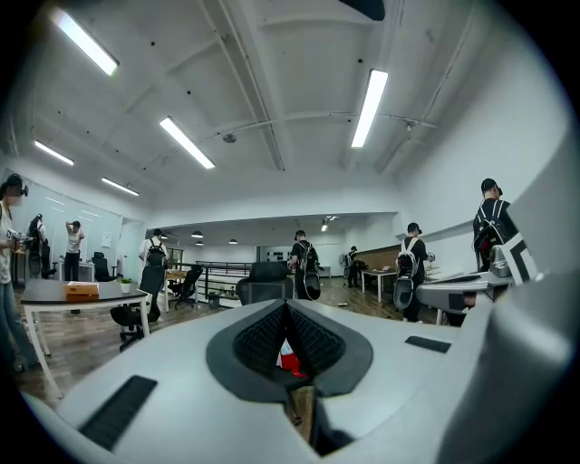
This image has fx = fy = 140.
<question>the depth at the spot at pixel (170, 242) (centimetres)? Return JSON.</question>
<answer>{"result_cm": 488.1}</answer>
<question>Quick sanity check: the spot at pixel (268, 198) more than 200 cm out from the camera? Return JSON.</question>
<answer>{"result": true}</answer>
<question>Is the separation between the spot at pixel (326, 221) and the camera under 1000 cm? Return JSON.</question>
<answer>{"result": true}</answer>
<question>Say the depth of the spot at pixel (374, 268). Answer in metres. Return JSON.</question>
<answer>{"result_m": 4.309}</answer>
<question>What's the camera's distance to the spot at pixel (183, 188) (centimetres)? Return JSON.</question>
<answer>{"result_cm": 380.8}</answer>
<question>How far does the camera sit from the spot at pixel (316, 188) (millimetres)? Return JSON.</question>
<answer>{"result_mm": 3102}</answer>
